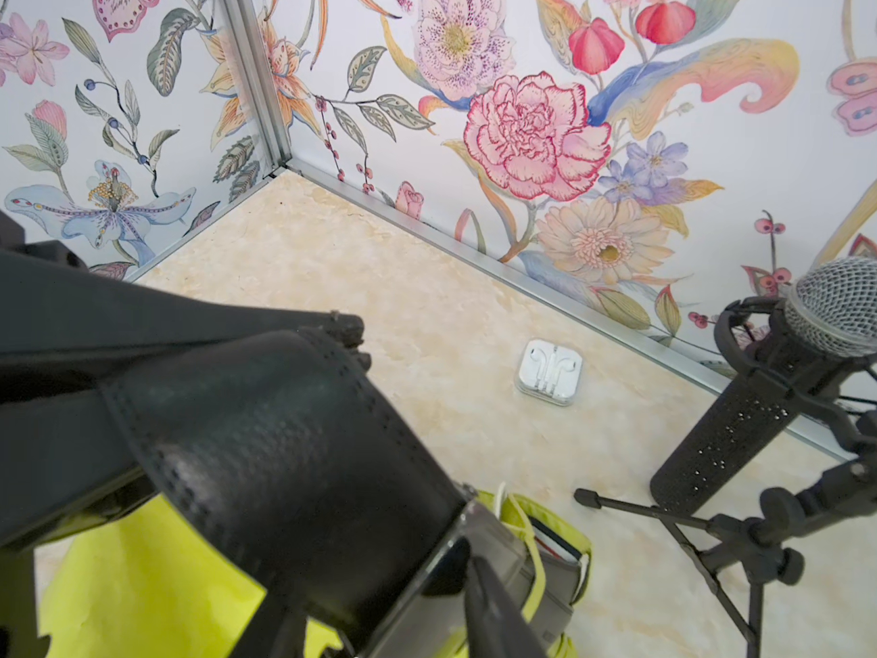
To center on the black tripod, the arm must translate right.
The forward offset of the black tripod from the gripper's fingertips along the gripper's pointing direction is 103 mm.
